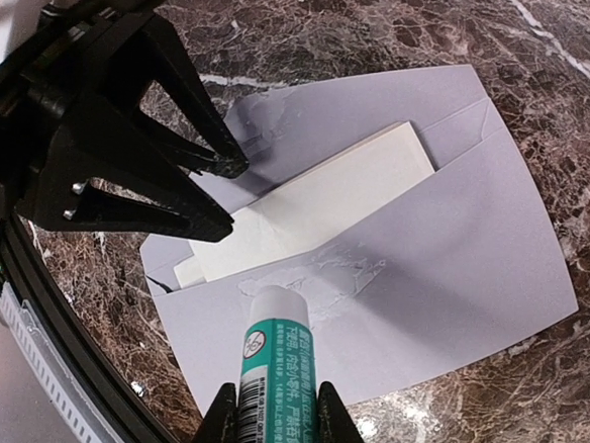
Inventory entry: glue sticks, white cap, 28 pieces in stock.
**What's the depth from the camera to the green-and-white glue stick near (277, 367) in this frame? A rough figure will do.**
4in

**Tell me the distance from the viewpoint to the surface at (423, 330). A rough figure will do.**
6in

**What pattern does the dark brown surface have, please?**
Marbled, with pale veins

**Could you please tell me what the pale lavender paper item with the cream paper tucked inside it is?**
An open envelope

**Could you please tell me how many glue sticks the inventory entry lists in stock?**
The inventory entry lists 28 pieces in stock.

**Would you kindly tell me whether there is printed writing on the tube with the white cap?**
Yes, there is printed writing on the tube's label.

